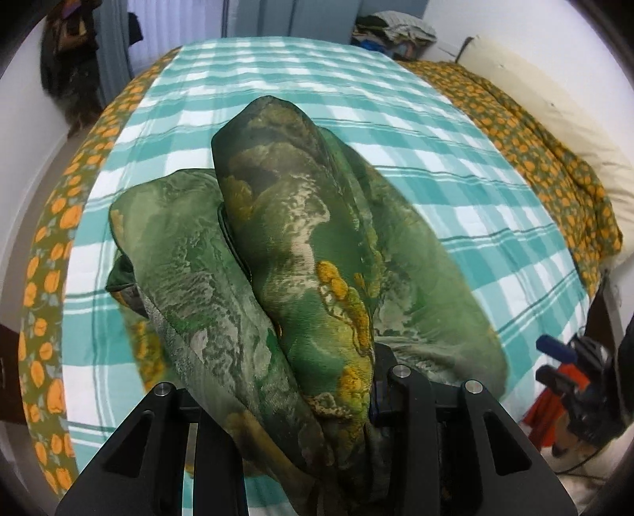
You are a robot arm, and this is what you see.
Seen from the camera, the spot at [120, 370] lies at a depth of 187 mm.
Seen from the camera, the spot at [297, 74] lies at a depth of 635 mm.
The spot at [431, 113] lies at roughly 681 mm from the camera.
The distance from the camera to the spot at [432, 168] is 470 mm.
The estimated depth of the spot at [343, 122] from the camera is 488 mm.
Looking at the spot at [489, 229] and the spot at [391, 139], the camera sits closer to the spot at [489, 229].
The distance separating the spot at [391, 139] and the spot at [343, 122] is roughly 116 mm.
